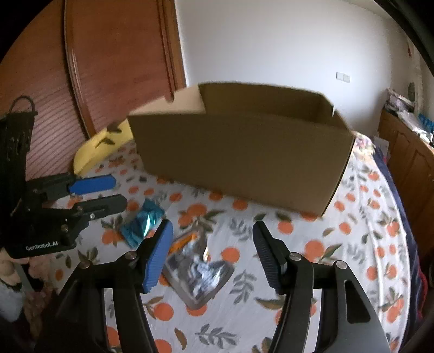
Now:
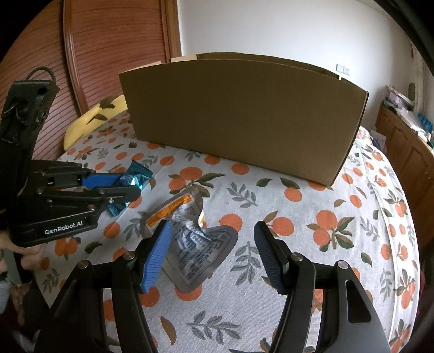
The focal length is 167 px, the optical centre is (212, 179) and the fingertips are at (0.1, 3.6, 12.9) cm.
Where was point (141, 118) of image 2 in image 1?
[151, 156]
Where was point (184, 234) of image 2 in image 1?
[192, 266]
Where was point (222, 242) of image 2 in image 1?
[222, 272]
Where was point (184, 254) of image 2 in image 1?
[192, 281]
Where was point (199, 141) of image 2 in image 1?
[204, 178]
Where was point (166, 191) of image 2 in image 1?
[176, 226]
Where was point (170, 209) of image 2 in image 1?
[181, 244]
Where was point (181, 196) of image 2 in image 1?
[189, 233]
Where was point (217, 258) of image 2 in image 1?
[218, 284]
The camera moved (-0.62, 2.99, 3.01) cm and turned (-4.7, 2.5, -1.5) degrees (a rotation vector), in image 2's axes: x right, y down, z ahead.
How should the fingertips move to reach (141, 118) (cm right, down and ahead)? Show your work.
Match in image 1: (151, 156)
Lens distortion: too large to triangulate
Depth by eye ≈ 22.3 cm
Right of the camera ≈ -10.6 cm
Down from the camera ≈ -9.2 cm
Offset = (right, down, depth) − fingertips = (-10.6, -9.2, 22.3) − (0.1, 3.6, 12.9) = (-10.7, -12.8, 9.4) cm
Would the fingertips close on that exact spot? no
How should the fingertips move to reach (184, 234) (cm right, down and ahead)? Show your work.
Match in image 1: (192, 266)
Lens distortion: too large to triangulate
Depth by eye ≈ 12.4 cm
Right of the camera ≈ -2.2 cm
Down from the camera ≈ 4.2 cm
Offset = (right, down, depth) − fingertips = (-2.2, 4.2, 12.4) − (0.1, 3.6, 12.9) = (-2.3, 0.6, -0.5) cm
Would the fingertips close on that exact spot? maybe
